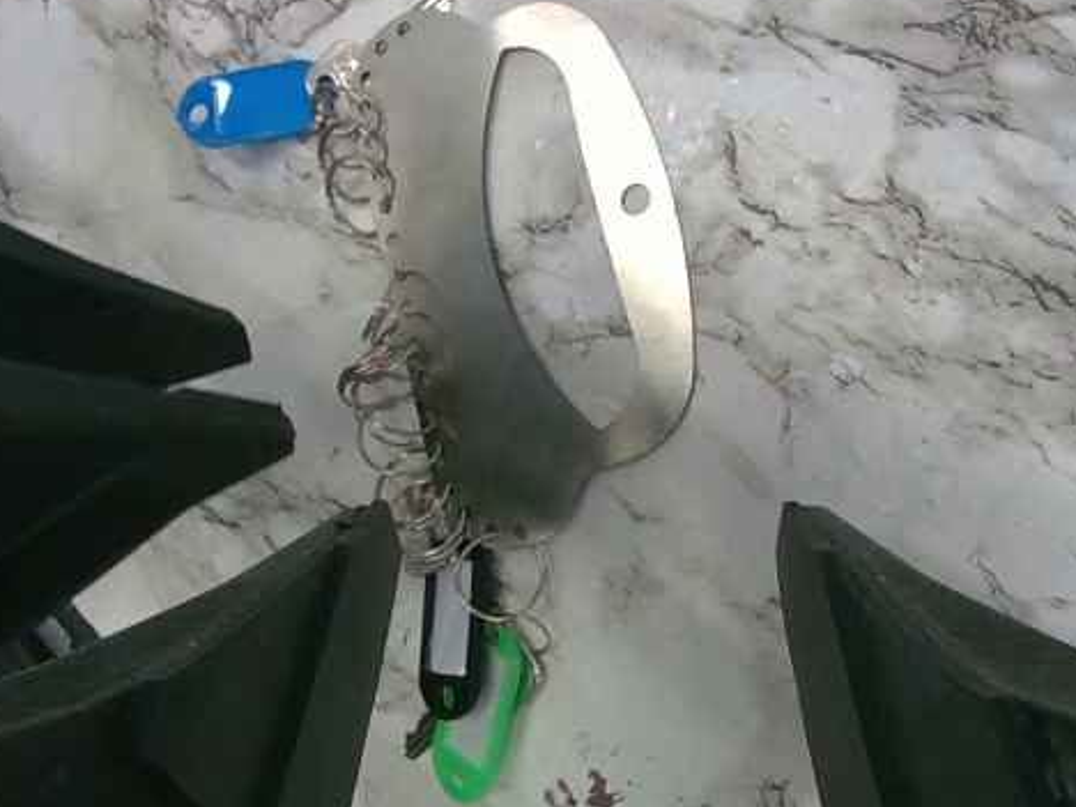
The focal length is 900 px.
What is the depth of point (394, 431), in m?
0.253
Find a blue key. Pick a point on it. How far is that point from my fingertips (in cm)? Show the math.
Where the fingertips would meet: at (580, 532), depth ≈ 14.9 cm
Blue key: at (258, 102), depth ≈ 26.3 cm
Ahead = object depth − fingertip depth = 26.3 − 14.9 = 11.4 cm
Right of the fingertips ≈ -9.9 cm
Down from the fingertips ≈ -11.1 cm
Total distance = √(ahead² + right² + down²) = √(11.4² + (-9.9)² + (-11.1)²) = 18.7 cm
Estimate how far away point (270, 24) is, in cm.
27.6
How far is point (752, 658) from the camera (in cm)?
21.0
